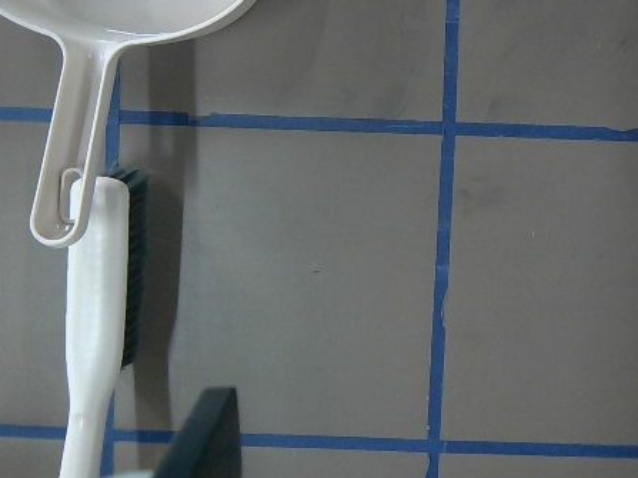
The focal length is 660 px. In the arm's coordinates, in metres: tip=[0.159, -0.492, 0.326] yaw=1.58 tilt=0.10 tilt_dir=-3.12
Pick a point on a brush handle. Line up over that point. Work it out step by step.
Brush handle: pixel (97, 258)
Spot straight below the gripper: (407, 239)
Gap right in the picture ~ -0.205 m
Gap up in the picture ~ -0.002 m
Picture right, in the arm's axes = (cos(yaw), sin(yaw)) = (cos(1.58), sin(1.58)) = (-0.009, 1.000)
Picture up, in the arm's axes = (-sin(yaw), cos(yaw)) = (-1.000, -0.009)
Move = gap right * picture right + gap up * picture up = -0.205 * (-0.009, 1.000) + (-0.002) * (-1.000, -0.009) = (0.004, -0.205) m
Target = tip + move = (0.159, -0.492) + (0.004, -0.205) = (0.163, -0.697) m
Length of the move = sqrt(0.004**2 + (-0.205)**2) = 0.205 m
Lined up before moving (within 0.02 m)? 0.205 >= 0.02, so no
